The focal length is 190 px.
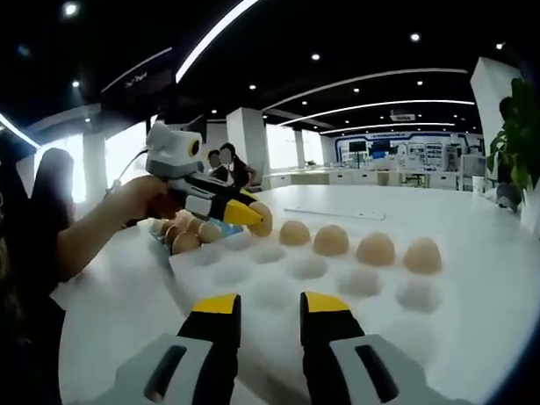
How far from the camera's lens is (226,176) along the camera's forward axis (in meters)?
2.692

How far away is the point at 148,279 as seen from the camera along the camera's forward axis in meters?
0.206

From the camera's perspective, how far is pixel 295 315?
109mm

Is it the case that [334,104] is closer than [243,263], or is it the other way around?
[243,263]

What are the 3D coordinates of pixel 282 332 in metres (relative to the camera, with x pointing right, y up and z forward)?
(0.008, -0.082, 0.095)

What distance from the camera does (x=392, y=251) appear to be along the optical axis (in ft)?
0.477

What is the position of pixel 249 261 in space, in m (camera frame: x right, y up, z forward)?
(-0.022, -0.065, 0.196)

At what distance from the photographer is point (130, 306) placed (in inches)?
5.62

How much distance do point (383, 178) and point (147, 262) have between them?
3.055 m

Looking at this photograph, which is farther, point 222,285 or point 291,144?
point 291,144

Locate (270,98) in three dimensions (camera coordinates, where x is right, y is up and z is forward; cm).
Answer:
(2.0, 257.8, 408.4)

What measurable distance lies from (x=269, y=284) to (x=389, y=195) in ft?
2.167

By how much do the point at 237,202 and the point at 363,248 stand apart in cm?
16.1

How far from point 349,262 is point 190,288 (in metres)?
0.155

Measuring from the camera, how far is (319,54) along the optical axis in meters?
2.311

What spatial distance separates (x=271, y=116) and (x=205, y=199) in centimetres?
604.1

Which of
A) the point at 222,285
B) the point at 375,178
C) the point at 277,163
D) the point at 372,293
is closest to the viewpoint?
the point at 372,293

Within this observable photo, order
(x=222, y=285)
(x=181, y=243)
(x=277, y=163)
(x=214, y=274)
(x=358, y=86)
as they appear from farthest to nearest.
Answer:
(x=277, y=163) → (x=358, y=86) → (x=181, y=243) → (x=214, y=274) → (x=222, y=285)

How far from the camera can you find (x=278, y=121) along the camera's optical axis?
18.753 ft

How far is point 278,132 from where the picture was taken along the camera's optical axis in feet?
19.044

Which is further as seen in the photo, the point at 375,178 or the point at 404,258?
the point at 375,178

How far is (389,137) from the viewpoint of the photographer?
5.489 m

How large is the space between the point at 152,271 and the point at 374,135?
24.187 feet
